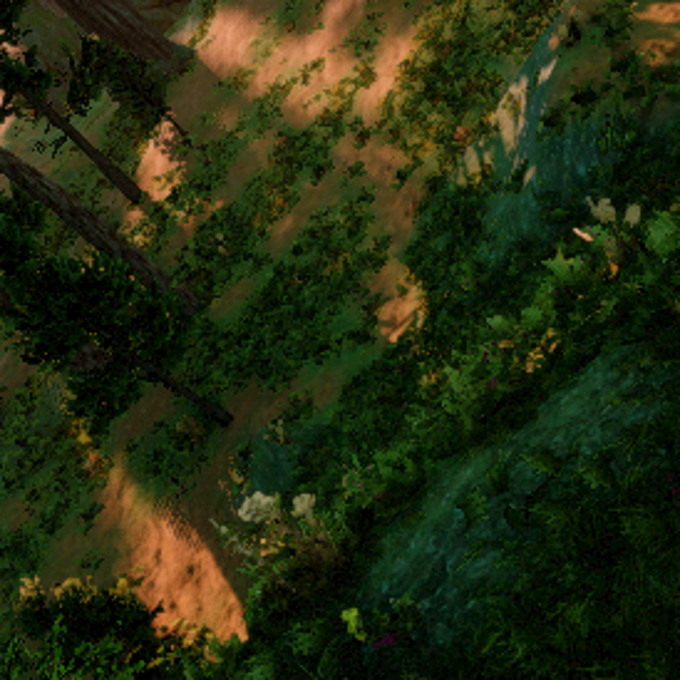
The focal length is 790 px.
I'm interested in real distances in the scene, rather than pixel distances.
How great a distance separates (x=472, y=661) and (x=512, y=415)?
2.17 meters

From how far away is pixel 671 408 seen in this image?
3.65 metres

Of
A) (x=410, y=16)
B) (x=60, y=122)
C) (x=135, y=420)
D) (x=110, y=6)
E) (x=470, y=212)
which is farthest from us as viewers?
(x=110, y=6)

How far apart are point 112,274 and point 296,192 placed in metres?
7.47

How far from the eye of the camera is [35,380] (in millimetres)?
24015

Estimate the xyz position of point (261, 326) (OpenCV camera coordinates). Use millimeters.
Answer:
(-1688, -169, 20268)

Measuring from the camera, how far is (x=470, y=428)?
515 centimetres

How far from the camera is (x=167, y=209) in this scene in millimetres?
27210

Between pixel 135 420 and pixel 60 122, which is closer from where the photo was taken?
pixel 135 420

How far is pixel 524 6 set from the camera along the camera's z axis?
19.3 m

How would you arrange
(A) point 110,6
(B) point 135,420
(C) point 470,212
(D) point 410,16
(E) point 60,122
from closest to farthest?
(C) point 470,212 → (B) point 135,420 → (D) point 410,16 → (E) point 60,122 → (A) point 110,6

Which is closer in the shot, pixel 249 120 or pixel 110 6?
pixel 249 120

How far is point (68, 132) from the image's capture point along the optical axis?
27.3m

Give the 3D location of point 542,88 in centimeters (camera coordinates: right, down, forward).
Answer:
(367, -436, 1447)

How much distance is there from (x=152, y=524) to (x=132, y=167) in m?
16.6

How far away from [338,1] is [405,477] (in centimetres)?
2573

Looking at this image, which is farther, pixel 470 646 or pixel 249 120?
pixel 249 120

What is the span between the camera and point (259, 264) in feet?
72.3

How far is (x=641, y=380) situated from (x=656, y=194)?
8685 millimetres

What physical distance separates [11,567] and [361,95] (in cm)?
1534

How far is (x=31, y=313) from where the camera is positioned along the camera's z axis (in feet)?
52.1

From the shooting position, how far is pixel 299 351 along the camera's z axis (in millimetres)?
18574

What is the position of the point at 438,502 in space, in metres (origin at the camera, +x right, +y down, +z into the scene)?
(0.59, 0.97, 4.61)
